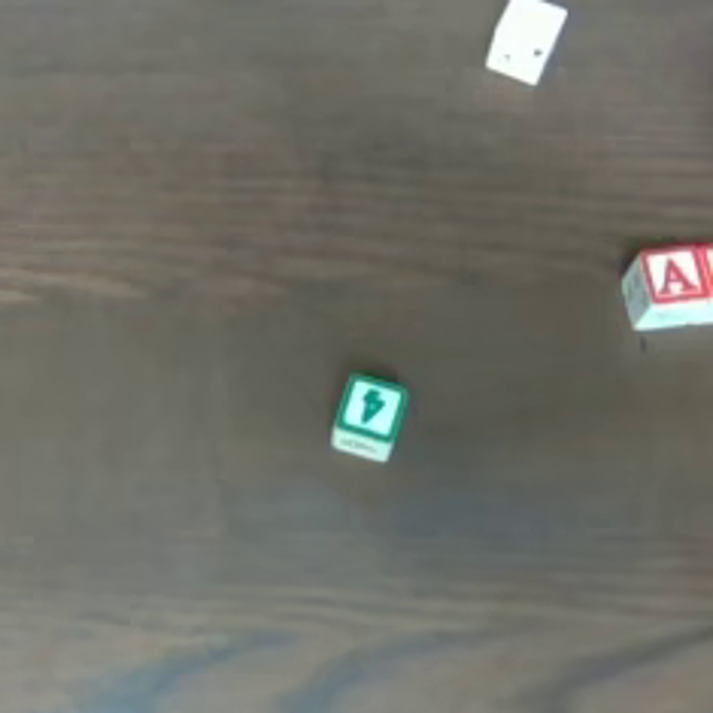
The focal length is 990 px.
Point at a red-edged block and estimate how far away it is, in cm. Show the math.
Pixel: (696, 283)
Edges: (694, 247), (701, 323)
Size in the image = √((701 − 694)² + (323 − 247)²) = 76 px
Physical size ≈ 3.7 cm
Depth = focal length × physical size / size in the image = 990 × 3.7 / 76 = 48.2 cm
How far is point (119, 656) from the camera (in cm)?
47.8
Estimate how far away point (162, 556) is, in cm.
48.9
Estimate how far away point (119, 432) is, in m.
0.508
